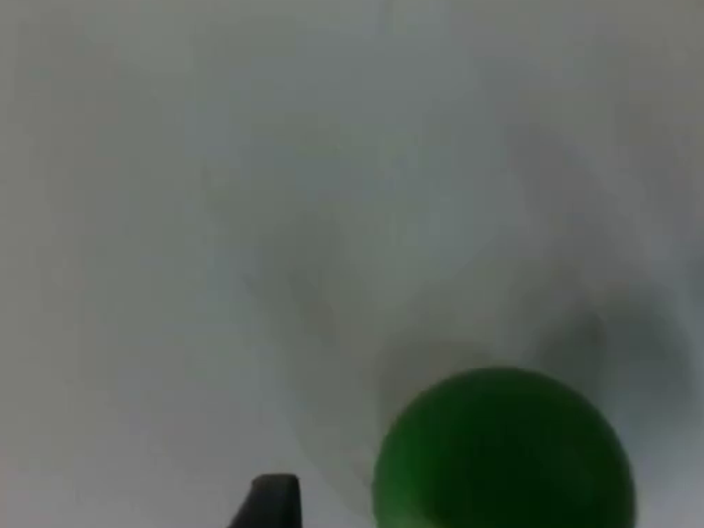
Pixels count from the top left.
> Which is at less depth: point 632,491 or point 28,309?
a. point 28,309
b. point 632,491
b
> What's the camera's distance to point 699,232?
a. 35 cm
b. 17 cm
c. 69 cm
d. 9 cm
b
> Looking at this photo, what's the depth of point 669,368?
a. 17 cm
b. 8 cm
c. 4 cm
a
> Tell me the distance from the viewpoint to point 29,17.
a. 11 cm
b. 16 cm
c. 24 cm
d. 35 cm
b
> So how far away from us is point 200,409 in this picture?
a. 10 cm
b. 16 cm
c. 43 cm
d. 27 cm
b
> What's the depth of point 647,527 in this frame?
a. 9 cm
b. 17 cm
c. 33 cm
b
